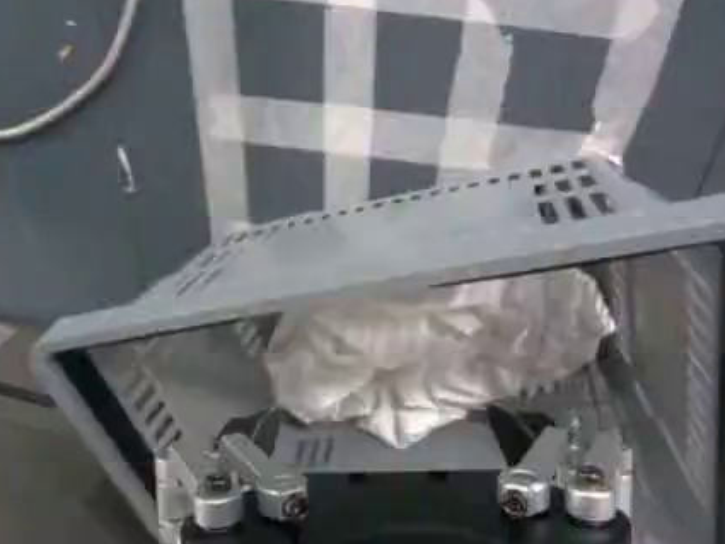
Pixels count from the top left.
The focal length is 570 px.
measured depth of pixel (591,63): 14 in.
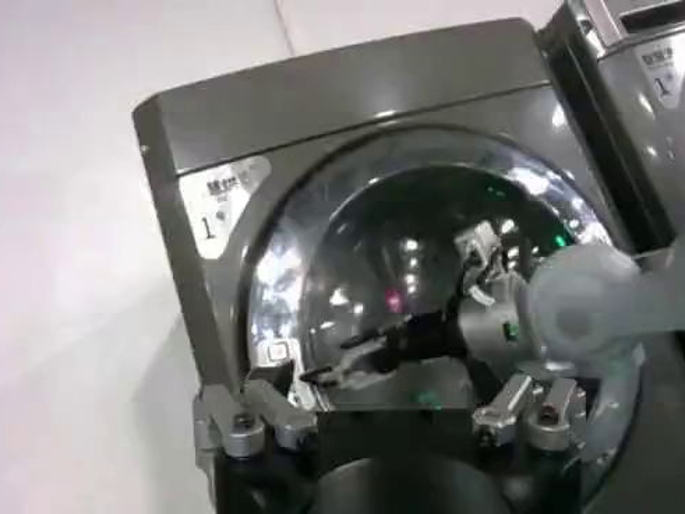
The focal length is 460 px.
measured depth of pixel (620,105): 32 in.
